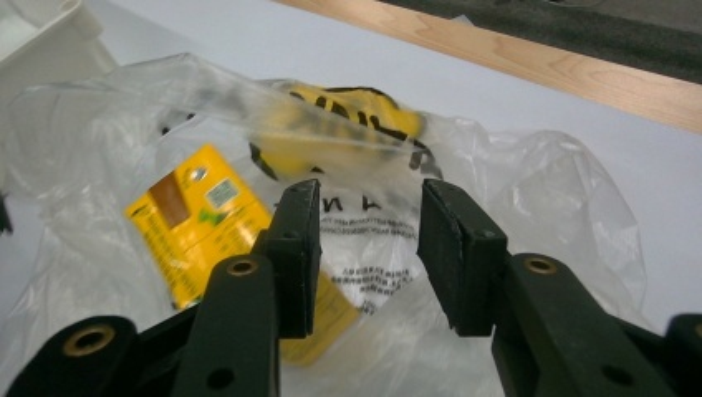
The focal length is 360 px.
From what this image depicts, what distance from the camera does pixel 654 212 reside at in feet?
0.66

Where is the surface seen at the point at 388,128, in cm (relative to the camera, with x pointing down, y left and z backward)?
(-4.2, -2.3, -21.4)

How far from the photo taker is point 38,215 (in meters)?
0.29

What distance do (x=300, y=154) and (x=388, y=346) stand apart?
0.404ft

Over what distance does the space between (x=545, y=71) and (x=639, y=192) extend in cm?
12.8

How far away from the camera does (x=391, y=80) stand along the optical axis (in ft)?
0.94

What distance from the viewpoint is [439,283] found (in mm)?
91

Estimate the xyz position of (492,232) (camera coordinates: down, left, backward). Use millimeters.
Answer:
(7, -30, -75)

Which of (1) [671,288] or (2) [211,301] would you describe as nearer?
(2) [211,301]

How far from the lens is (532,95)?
254 millimetres

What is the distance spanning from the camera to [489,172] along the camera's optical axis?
0.742 feet

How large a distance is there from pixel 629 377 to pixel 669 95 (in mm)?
303

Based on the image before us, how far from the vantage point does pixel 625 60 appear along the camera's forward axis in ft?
3.61

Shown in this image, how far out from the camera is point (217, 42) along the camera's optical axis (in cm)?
35.6

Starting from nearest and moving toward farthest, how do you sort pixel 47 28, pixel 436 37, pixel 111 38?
1. pixel 47 28
2. pixel 436 37
3. pixel 111 38

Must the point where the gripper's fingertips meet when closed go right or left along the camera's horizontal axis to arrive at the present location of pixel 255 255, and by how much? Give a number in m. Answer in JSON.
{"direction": "left", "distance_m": 0.028}

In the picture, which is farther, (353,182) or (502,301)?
(353,182)

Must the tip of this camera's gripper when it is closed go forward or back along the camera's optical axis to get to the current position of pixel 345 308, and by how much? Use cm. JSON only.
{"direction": "forward", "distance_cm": 5.2}

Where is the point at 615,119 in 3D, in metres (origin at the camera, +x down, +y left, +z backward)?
(-0.051, -0.173, -0.233)

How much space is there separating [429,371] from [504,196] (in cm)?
11.1

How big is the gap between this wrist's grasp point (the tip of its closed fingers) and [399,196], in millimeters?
113

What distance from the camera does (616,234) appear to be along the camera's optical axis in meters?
0.20

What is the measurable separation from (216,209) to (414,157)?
5.08 inches

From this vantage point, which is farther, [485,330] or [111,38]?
[111,38]

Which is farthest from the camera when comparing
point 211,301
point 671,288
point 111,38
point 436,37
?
point 111,38

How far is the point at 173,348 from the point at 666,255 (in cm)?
23.5

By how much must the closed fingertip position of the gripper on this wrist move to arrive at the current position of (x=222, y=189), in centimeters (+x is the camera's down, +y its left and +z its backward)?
(-1.0, 5.3, -1.2)
